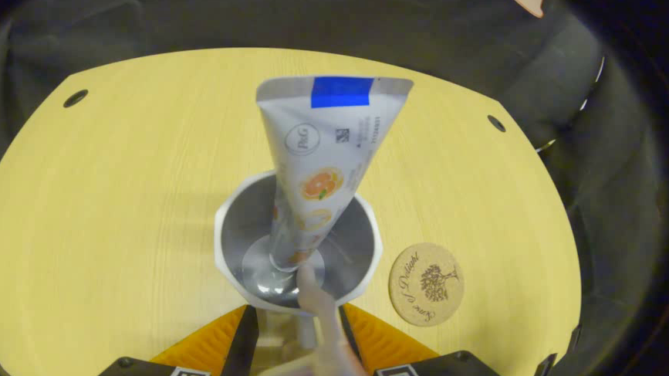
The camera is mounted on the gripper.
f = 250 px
the round cork coaster at pixel (426, 284) camera range = 0.224 m.
the point at (90, 164) camera range = 0.187 m.
the yellow wooden table at pixel (109, 192) camera range = 0.180 m.
the point at (203, 294) camera range = 0.164 m.
the point at (272, 41) camera range = 0.393 m.
the point at (142, 321) camera range = 0.131 m.
distance the point at (90, 164) to the yellow wooden table at pixel (109, 192) = 0.068 m.
measured depth of the point at (129, 280) = 0.146 m.
